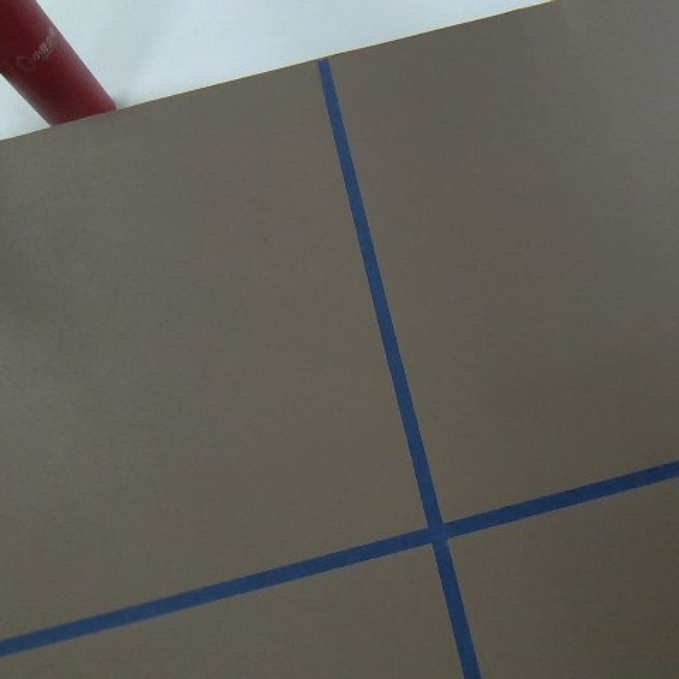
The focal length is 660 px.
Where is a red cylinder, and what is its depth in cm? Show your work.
Pixel: (44, 57)
Opposite edges: (11, 84), (66, 41)
Size in pixels = sqrt((66 - 11)^2 + (84 - 41)^2) = 70 px
True size: about 5.3 cm
Distance from the camera = focal length * true size / size in pixels = 660 * 5.3 / 70 = 50.0 cm
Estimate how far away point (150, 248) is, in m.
0.501
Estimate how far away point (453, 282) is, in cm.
47.8
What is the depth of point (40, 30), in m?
0.485
